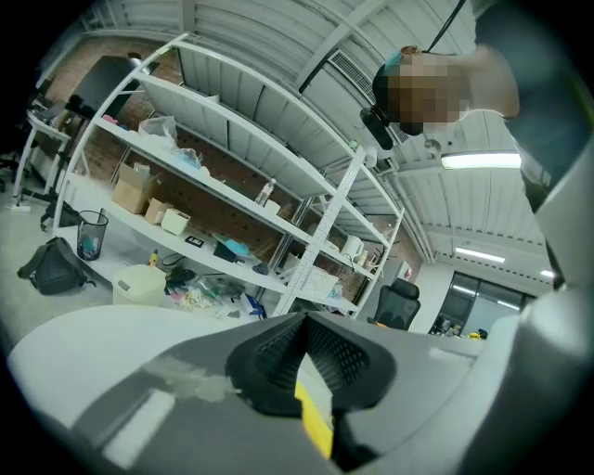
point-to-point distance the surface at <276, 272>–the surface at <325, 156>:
1.3 meters.
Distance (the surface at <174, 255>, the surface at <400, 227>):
3.9 meters.
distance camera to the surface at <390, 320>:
1.2 meters.
